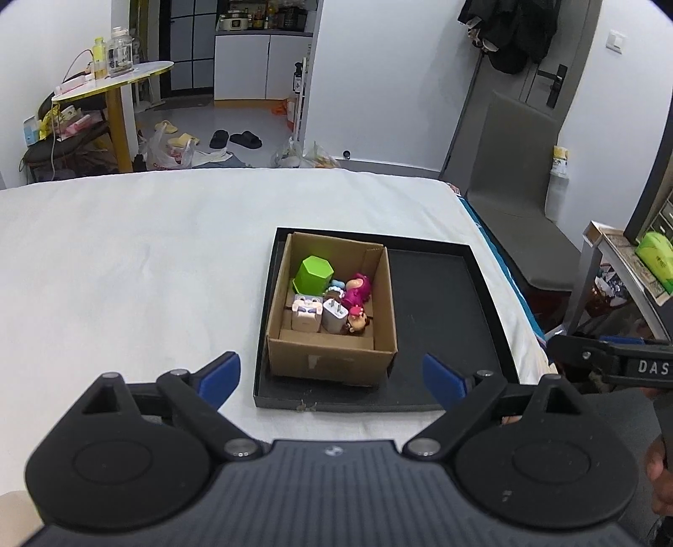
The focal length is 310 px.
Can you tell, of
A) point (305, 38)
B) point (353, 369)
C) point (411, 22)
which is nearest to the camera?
point (353, 369)

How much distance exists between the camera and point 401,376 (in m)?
0.441

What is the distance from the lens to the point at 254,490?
0.152ft

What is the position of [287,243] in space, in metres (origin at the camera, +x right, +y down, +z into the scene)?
(-0.067, -0.057, 0.451)

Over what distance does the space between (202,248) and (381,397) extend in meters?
0.420

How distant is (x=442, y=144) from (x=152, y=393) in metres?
2.005

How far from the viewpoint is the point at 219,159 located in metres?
1.661

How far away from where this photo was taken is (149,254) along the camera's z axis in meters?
0.538

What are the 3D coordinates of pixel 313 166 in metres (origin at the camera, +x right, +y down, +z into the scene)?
(-0.107, -0.613, 1.579)

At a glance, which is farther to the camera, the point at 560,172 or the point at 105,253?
the point at 560,172

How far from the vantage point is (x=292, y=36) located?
6.585 ft

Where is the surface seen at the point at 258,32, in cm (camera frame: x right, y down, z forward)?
(-63.1, -207.2, 193.9)

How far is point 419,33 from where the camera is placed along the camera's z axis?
47.69 inches

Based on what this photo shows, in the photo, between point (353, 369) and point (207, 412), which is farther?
point (353, 369)

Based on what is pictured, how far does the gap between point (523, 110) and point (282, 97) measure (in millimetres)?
2217

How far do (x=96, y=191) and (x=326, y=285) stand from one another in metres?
0.722

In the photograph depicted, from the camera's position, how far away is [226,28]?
189.0cm

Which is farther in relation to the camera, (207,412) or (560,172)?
(560,172)

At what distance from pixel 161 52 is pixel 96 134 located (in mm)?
1972

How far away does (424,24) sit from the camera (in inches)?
46.08

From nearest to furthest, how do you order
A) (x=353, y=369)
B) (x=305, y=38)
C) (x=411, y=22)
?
(x=353, y=369) < (x=411, y=22) < (x=305, y=38)

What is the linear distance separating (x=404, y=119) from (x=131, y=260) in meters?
1.606

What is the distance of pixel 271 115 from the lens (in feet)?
7.644
